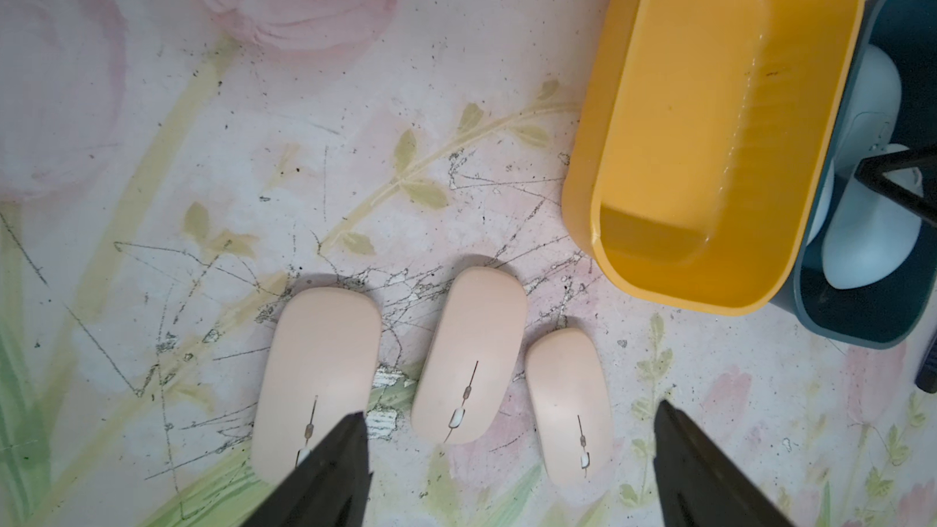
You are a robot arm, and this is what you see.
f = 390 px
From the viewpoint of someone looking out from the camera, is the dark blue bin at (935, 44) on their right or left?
Right
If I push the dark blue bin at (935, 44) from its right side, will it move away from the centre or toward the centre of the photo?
Toward the centre
